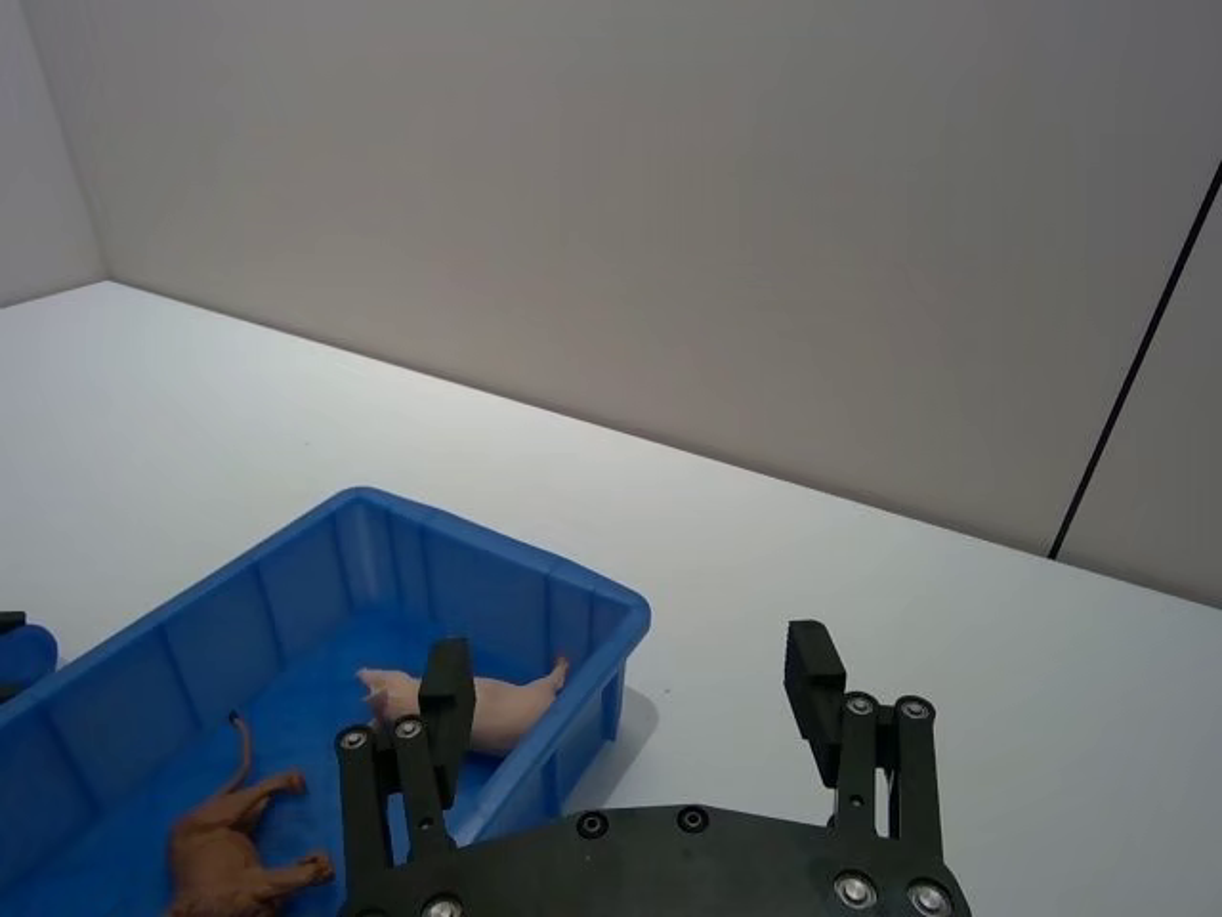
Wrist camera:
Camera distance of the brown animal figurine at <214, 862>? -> 0.260 meters
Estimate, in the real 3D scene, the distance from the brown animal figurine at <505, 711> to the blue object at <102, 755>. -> 0.158 meters
